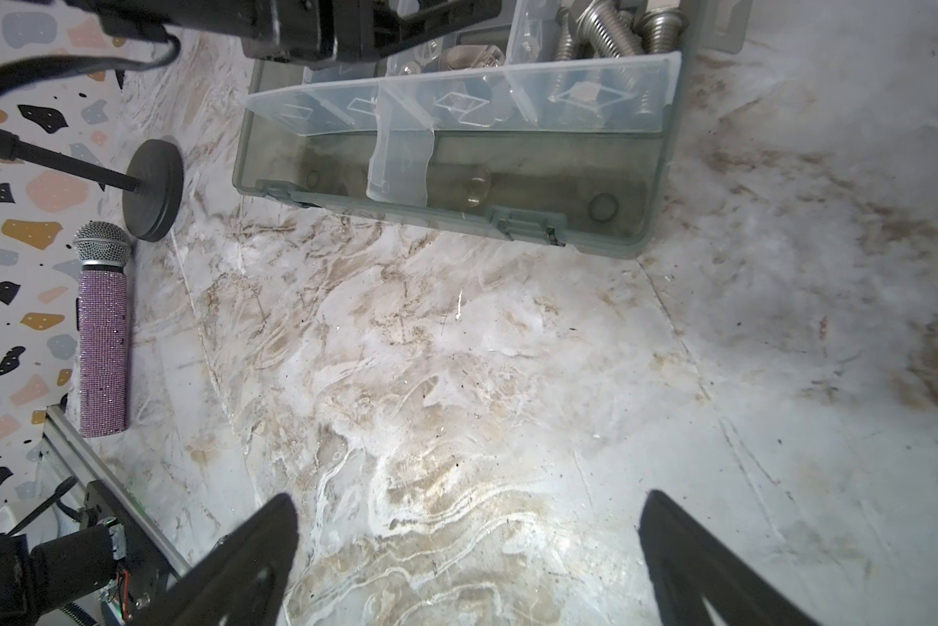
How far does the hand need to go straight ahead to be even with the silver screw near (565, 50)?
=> The silver screw near (565, 50) is 16.6 cm ahead.
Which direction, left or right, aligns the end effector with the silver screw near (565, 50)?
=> Right, that's it.
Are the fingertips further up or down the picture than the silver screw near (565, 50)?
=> The fingertips are further down in the picture.
